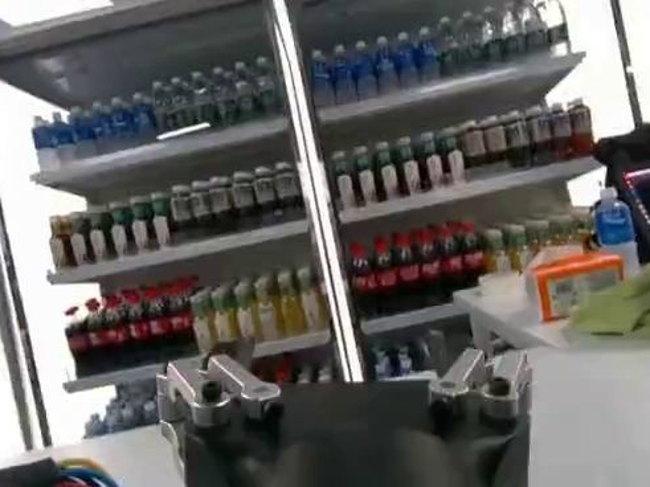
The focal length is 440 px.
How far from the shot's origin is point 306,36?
5.295ft

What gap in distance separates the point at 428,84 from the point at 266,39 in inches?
23.74

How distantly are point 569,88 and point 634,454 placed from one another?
189.3 centimetres

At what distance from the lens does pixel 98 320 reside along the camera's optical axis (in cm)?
144.6

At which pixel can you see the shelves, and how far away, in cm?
[434, 193], 139.6 cm

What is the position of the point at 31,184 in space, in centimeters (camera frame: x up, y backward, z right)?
(28.2, -211.5, -141.4)

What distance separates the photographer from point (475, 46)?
4.781 ft

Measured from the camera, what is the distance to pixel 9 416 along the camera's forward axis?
2.128 meters

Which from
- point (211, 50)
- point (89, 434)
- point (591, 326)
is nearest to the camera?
point (591, 326)

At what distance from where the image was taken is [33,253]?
2.118 metres

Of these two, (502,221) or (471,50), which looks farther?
(502,221)

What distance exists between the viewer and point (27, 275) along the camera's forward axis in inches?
83.44

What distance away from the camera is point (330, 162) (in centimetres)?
146.4

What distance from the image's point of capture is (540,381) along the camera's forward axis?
524mm

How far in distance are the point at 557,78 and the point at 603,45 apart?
0.604 meters

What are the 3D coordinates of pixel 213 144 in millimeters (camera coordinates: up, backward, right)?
(329, -1476, -371)

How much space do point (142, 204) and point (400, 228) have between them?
3.047 feet

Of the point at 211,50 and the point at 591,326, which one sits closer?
the point at 591,326
